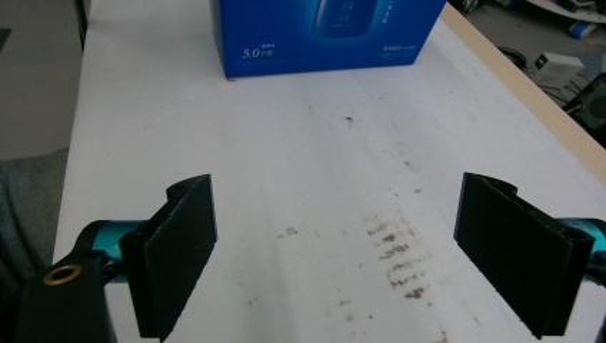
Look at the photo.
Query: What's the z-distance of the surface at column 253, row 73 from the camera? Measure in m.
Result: Approximately 0.342 metres.
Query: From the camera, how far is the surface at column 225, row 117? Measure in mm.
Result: Approximately 306 millimetres.
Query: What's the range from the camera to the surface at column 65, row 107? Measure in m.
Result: Approximately 1.143 metres.
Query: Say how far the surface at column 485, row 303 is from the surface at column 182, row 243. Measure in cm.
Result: Approximately 24.4 centimetres.
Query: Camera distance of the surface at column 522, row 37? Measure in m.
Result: Approximately 2.030 metres.
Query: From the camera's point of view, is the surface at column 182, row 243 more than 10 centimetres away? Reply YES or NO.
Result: NO.
